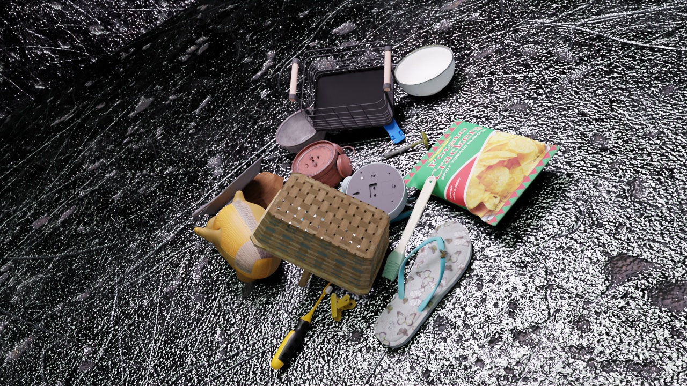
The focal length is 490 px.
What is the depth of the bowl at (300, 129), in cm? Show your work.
Opposite edges: (293, 112), (322, 139)
True size parallel to the image plane ≈ 10.5 cm
Size in pixels = √((322 − 293)² + (139 − 112)²) = 40 px
Depth = focal length × true size / size in pixels = 490 × 10.5 / 40 = 128.6 cm
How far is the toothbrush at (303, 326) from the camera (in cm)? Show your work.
Opposite edges: (329, 284), (273, 369)
True size parallel to the image plane ≈ 19.5 cm
Size in pixels = √((329 − 273)² + (369 − 284)²) = 102 px
Depth = focal length × true size / size in pixels = 490 × 19.5 / 102 = 93.7 cm
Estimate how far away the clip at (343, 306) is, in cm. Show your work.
Opposite edges: (335, 293), (335, 321)
True size parallel to the image plane ≈ 5.3 cm
Size in pixels = 321 − 293 = 28 px
Depth = focal length × true size / size in pixels = 490 × 5.3 / 28 = 92.8 cm
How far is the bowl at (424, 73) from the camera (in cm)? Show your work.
Opposite edges: (394, 70), (454, 70)
True size parallel to the image plane ≈ 15.2 cm
Size in pixels = 454 − 394 = 60 px
Depth = focal length × true size / size in pixels = 490 × 15.2 / 60 = 124.1 cm
